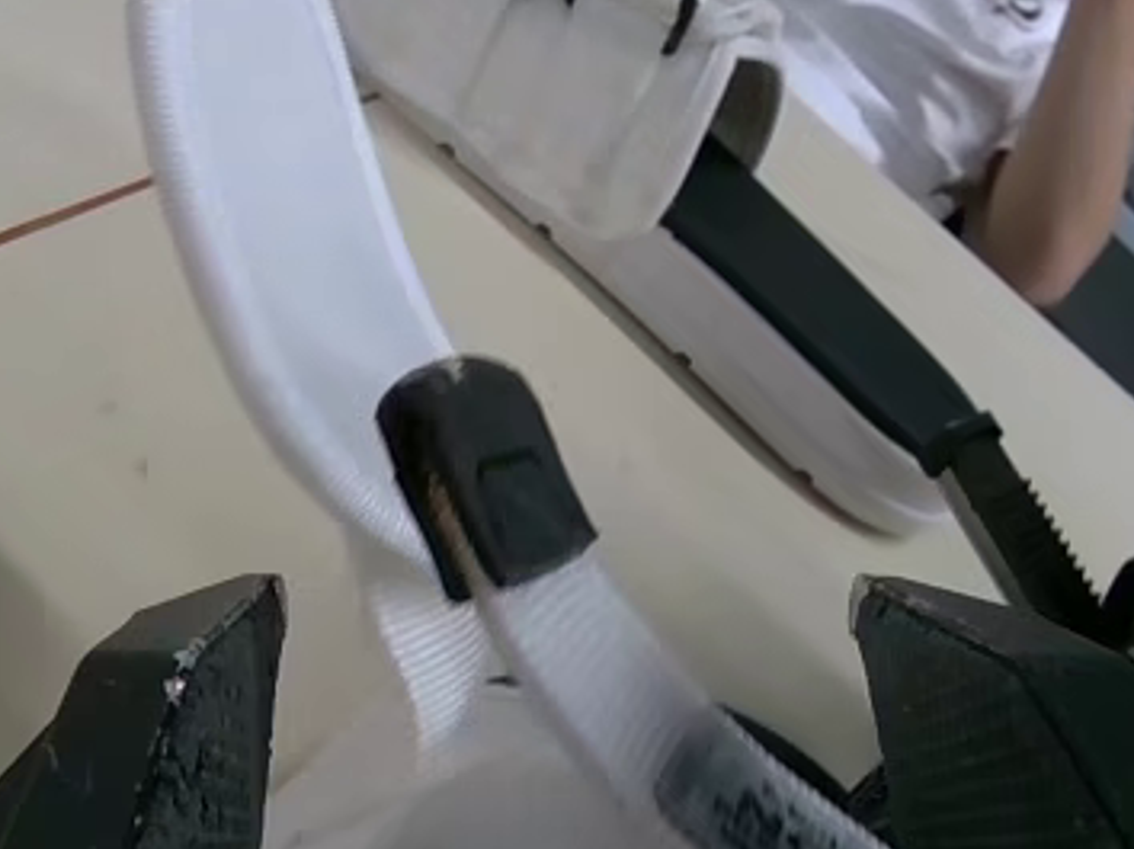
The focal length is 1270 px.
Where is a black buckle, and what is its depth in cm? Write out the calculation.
Pixel: (488, 488)
Edge pixels: (407, 505), (551, 442)
Apparent size = √((551 − 407)² + (505 − 442)²) = 157 px
True size ≈ 1.3 cm
Distance = focal length × true size ÷ apparent size = 1270 × 1.3 ÷ 157 = 10.5 cm
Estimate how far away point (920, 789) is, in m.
0.088
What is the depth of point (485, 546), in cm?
9.4
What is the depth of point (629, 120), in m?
0.308
